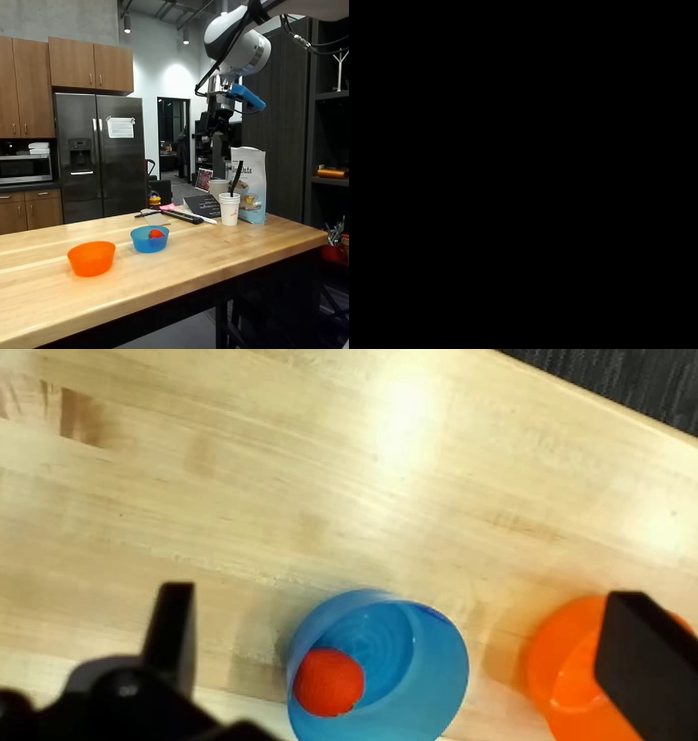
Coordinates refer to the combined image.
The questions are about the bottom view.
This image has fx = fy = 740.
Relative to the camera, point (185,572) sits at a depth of 44.0 centimetres.
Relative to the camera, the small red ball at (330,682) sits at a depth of 45.1 centimetres.
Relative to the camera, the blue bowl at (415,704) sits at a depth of 51.0 centimetres.
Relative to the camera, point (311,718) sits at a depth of 48.1 centimetres.
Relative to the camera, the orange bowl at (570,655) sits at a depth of 52.8 centimetres.
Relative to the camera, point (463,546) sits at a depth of 50.5 centimetres.
